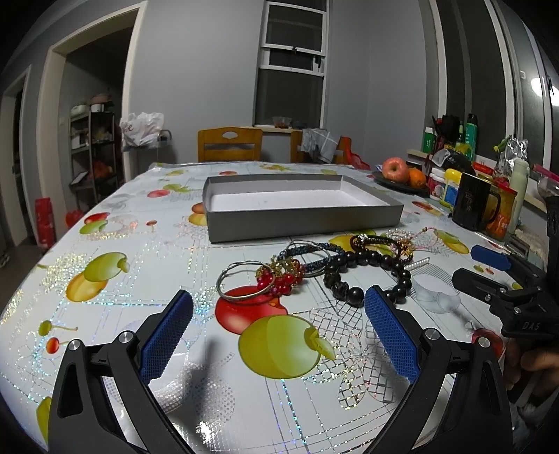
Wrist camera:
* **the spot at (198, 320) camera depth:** 138 millimeters
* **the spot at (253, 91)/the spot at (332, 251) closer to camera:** the spot at (332, 251)
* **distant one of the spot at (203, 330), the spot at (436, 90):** the spot at (436, 90)
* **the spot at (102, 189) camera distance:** 1836 millimeters
